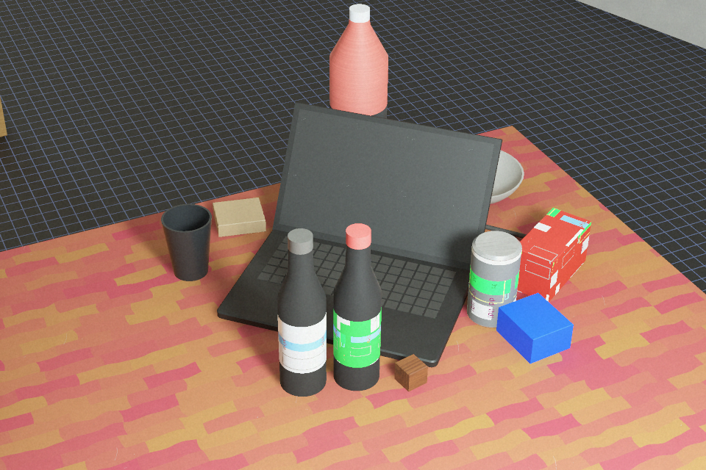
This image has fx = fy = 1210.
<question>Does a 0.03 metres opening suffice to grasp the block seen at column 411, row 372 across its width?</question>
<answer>no</answer>
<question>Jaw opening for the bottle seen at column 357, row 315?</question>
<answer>0.06 metres</answer>
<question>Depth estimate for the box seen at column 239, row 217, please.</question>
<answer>1.84 metres</answer>
